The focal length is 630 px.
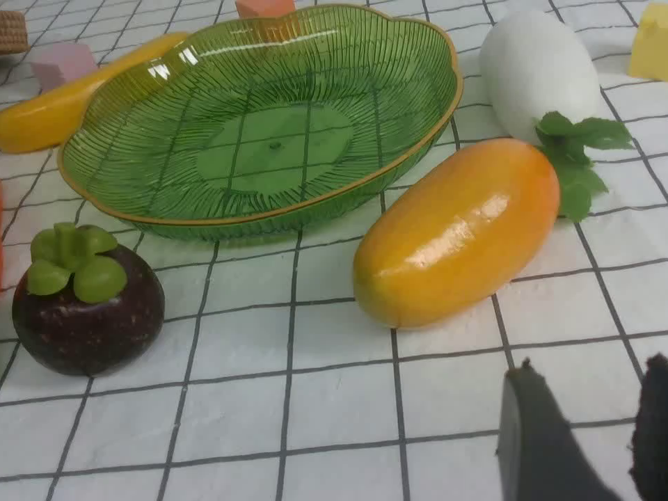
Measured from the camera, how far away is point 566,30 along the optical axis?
1.235 feet

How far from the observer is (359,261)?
25.3 cm

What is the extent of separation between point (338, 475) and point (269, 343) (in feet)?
0.251

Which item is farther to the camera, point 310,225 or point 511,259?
point 310,225

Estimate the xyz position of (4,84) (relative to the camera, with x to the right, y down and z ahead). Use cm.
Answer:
(-30.0, -15.1, 58.7)

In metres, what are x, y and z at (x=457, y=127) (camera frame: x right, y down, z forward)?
(0.079, -0.078, 0.403)

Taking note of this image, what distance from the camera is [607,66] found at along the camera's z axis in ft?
1.399

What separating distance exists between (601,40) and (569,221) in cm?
20.0

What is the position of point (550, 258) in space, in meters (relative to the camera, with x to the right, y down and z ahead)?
(0.105, 0.004, 0.306)

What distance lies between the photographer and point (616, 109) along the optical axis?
0.388m

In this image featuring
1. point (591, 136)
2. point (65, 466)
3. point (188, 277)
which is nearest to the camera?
point (65, 466)

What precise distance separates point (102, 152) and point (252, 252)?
0.469 feet

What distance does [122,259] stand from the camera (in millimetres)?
284

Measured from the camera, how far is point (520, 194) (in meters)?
0.263

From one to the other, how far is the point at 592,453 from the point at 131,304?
197 millimetres

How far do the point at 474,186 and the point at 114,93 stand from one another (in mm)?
286

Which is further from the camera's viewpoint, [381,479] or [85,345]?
[85,345]

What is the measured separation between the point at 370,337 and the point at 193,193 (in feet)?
0.562

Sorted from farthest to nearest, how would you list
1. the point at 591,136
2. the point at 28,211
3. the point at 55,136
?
the point at 55,136 → the point at 28,211 → the point at 591,136

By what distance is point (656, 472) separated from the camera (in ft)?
0.329

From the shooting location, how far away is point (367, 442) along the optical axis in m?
0.249

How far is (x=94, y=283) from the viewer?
0.269 m

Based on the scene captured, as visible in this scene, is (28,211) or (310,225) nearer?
(310,225)
